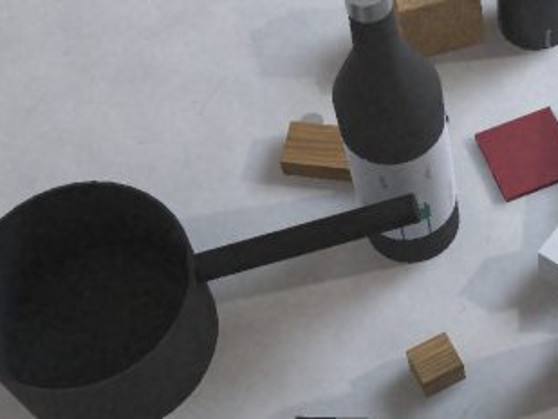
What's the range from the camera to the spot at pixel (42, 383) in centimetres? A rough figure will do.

112 centimeters or so.

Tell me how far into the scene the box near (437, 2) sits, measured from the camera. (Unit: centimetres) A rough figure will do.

It's roughly 115 centimeters from the lens.

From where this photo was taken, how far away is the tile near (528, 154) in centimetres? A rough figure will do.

Looks like 114 centimeters.

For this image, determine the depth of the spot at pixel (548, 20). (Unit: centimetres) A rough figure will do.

Its depth is about 116 centimeters.

